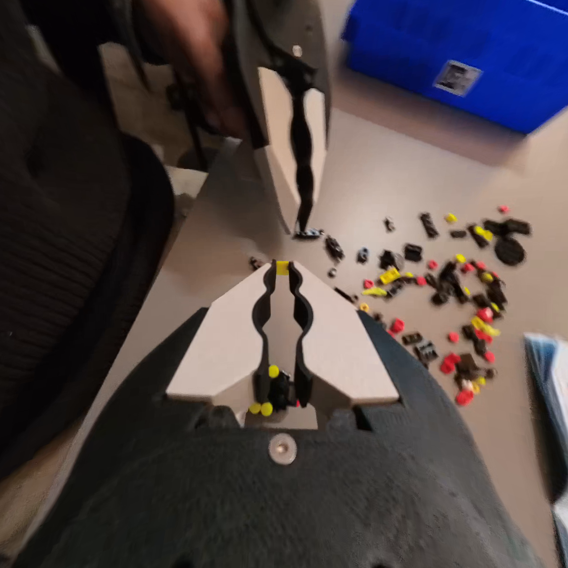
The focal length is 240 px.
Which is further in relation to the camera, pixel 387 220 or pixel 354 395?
pixel 387 220

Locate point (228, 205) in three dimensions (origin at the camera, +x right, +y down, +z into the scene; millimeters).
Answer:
(-54, -76, 231)

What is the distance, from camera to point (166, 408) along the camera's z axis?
61 millimetres

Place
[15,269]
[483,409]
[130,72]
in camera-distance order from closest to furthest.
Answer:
1. [15,269]
2. [483,409]
3. [130,72]

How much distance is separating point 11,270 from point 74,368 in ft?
0.24

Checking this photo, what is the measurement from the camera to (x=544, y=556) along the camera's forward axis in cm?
16.7

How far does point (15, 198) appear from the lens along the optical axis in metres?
0.13

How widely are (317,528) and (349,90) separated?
40.6 centimetres

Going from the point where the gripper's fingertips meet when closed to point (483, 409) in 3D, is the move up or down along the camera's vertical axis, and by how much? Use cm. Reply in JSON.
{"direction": "down", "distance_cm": 11.8}

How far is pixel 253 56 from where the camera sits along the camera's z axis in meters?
0.14

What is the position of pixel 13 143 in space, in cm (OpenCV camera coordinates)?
(-14.9, -7.7, 13.1)

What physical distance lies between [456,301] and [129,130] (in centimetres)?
145.6

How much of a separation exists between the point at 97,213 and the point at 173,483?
0.19m

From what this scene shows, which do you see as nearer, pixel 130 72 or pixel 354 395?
pixel 354 395

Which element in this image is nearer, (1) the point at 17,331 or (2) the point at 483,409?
(1) the point at 17,331

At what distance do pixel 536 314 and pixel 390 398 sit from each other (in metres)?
0.28

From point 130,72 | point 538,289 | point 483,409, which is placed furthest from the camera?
point 130,72

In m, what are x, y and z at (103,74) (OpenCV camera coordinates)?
(-0.181, -0.210, 0.239)

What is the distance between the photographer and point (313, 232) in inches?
8.78

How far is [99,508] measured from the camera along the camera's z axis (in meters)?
0.04

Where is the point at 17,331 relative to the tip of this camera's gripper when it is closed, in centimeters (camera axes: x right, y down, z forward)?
(-14.6, 4.1, -2.2)

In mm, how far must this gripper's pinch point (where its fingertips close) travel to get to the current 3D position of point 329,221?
109

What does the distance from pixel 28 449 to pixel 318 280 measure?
0.23 m

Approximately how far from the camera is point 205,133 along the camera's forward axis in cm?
114.6

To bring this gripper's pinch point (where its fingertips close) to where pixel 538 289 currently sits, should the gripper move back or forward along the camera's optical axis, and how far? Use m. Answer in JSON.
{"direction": "forward", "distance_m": 0.090}

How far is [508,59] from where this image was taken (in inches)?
10.33

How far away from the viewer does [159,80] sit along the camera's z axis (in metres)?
1.20
